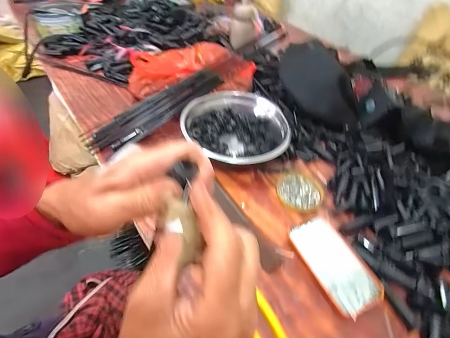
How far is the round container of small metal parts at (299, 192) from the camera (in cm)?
50.5
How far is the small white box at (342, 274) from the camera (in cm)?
40.5
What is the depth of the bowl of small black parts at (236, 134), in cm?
56.5
